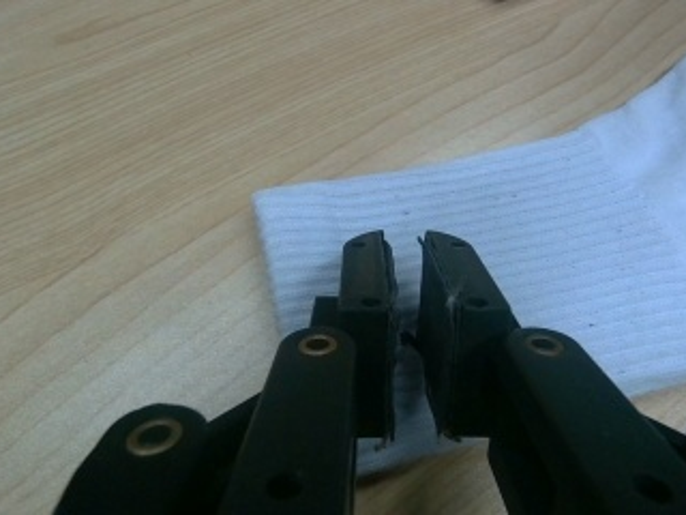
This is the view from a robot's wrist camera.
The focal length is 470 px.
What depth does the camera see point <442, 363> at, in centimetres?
7.9 cm
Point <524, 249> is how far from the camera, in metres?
0.120 m
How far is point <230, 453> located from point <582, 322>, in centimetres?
8.8 cm
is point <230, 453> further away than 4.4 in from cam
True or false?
False
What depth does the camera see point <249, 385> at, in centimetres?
11.1 cm
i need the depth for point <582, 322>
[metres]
0.111 m
